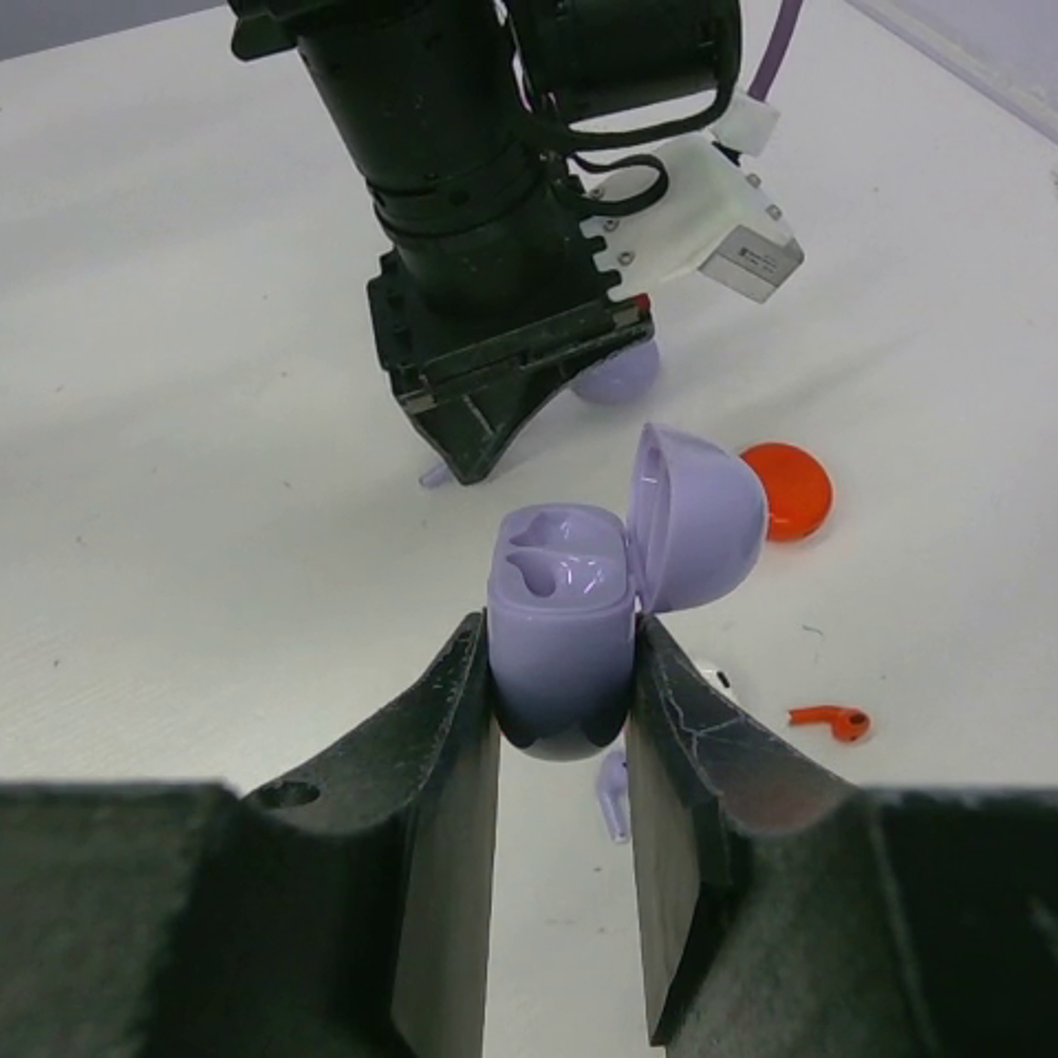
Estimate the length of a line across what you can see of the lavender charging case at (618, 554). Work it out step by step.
Physical span ≈ 4.5 cm
Endpoints: (499, 703), (708, 444)
Span in the image = √((708 - 499)² + (703 - 444)²) = 333 px
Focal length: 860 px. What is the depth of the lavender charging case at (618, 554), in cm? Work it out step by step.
Depth = focal length × physical span / span in the image = 860 × 4.5 / 333 = 11.6 cm
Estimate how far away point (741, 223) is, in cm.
29.4
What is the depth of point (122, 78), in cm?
55.5
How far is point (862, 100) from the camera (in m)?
0.590
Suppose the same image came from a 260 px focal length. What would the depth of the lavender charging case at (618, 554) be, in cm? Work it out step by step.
Depth = focal length × physical span / span in the image = 260 × 4.5 / 333 = 3.5 cm
